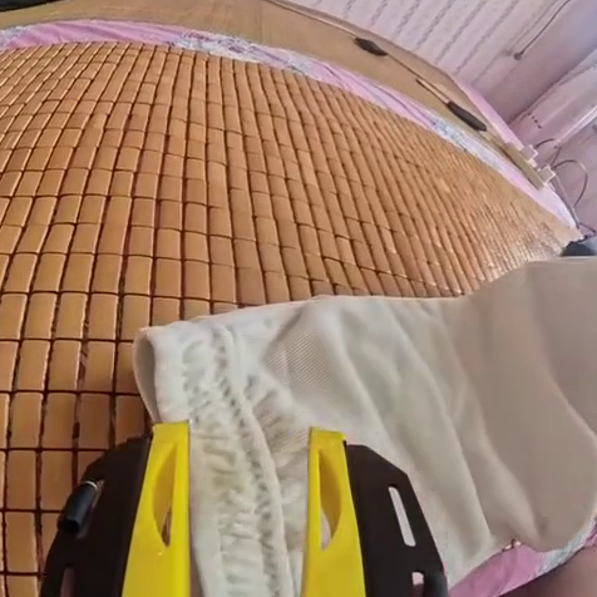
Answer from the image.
**Question:** How much distance separates the camera from pixel (18, 334), in m?
**Answer:** Measured from the camera, pixel (18, 334) is 0.199 m away.

**Question:** Could you estimate how far pixel (78, 230) is from the camera, in m?
**Answer:** The camera depth at pixel (78, 230) is 0.267 m.

**Question:** How far is it from pixel (78, 230) over to pixel (464, 238), in m?
**Answer:** As the crow flies, pixel (78, 230) to pixel (464, 238) is 0.525 m.

**Question:** If I'm looking through this camera, how far away is pixel (475, 235), in m?
**Answer:** The estimated depth of pixel (475, 235) from the camera is 0.587 m.

**Question:** Need depth of pixel (415, 176) from the camera. (in m)
**Answer:** The image puts pixel (415, 176) at a depth of 0.599 m.

